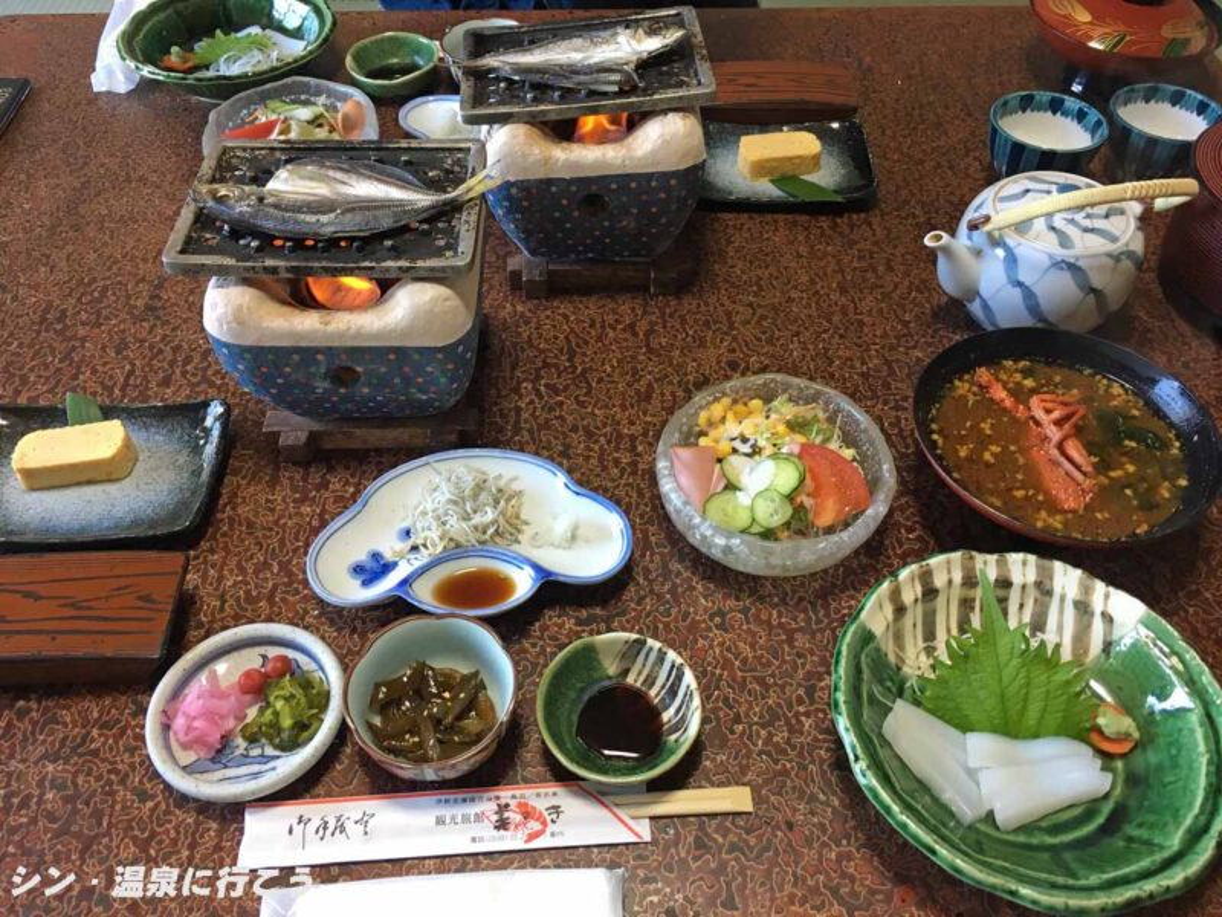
**Question:** Ignore everything else; how wide is the glass salad bowl @ (x=788, y=547)? (Unit: inches)
**Answer:** 5.3

**Question:** I'm curious how long the white flower-shaped dish @ (x=413, y=575) is. (Unit: inches)
**Answer:** 7.3

**Question:** Could you estimate how far the glass salad bowl @ (x=788, y=547) is from the camera? (Unit: inches)
**Answer:** 25.9

